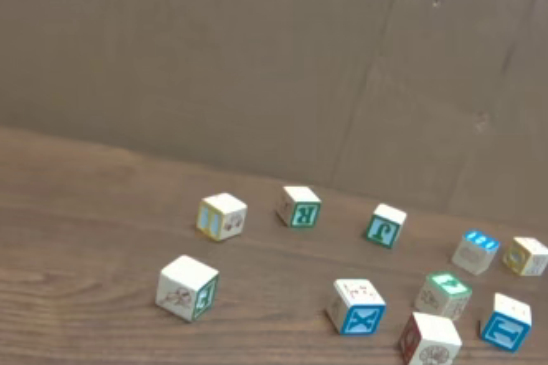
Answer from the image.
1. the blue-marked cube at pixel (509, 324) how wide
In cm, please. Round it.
3 cm
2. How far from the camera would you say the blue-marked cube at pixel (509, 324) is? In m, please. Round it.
0.42 m
